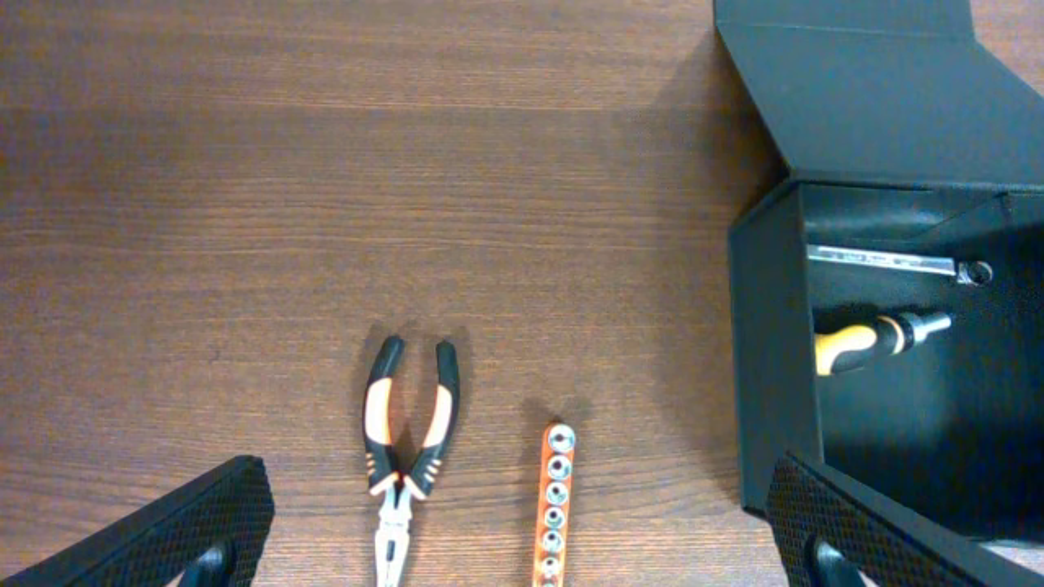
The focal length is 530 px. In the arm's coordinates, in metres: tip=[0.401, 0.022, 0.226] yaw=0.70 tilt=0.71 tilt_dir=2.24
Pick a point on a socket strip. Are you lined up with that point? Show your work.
Socket strip: pixel (560, 439)
Going straight down, the gripper lands at: (510, 444)
Offset right in the picture ≈ 0.029 m
Offset up in the picture ≈ 0.003 m
Picture right, in the arm's axes = (cos(yaw), sin(yaw)) = (cos(0.70), sin(0.70)) = (0.765, 0.644)
Picture up, in the arm's axes = (-sin(yaw), cos(yaw)) = (-0.644, 0.765)
Move = offset right × picture right + offset up × picture up = 0.029 × (0.765, 0.644) + 0.003 × (-0.644, 0.765) = (0.020, 0.021) m
New position = tip + move = (0.401, 0.022) + (0.020, 0.021) = (0.421, 0.043) m
Length of the move = √(0.020² + 0.021²) = 0.029 m
Lined up (within 0.02 m)? 0.029 ≥ 0.02, so no
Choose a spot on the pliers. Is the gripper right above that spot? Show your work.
Pliers: pixel (403, 486)
Going straight down, the gripper lands at: (510, 444)
Offset right in the picture ≈ -0.060 m
Offset up in the picture ≈ -0.024 m
Picture right, in the arm's axes = (cos(yaw), sin(yaw)) = (cos(0.70), sin(0.70)) = (0.765, 0.644)
Picture up, in the arm's axes = (-sin(yaw), cos(yaw)) = (-0.644, 0.765)
Move = offset right × picture right + offset up × picture up = -0.060 × (0.765, 0.644) + (-0.024) × (-0.644, 0.765) = (-0.030, -0.057) m
New position = tip + move = (0.401, 0.022) + (-0.030, -0.057) = (0.371, -0.035) m
Length of the move = √((-0.030)² + (-0.057)²) = 0.064 m
Lined up (within 0.02 m)? 0.064 ≥ 0.02, so no
